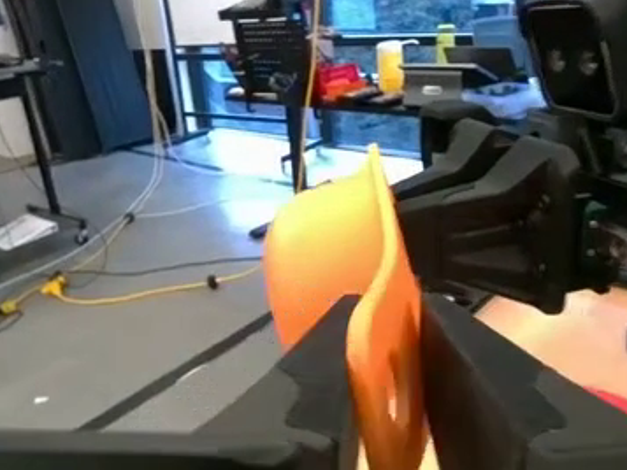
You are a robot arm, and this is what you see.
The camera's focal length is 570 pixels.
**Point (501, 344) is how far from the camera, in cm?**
8cm

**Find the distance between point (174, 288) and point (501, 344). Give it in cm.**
268cm

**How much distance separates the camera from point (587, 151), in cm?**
20cm

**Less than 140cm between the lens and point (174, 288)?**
No

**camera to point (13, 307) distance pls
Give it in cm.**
259cm

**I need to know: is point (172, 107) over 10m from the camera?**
No

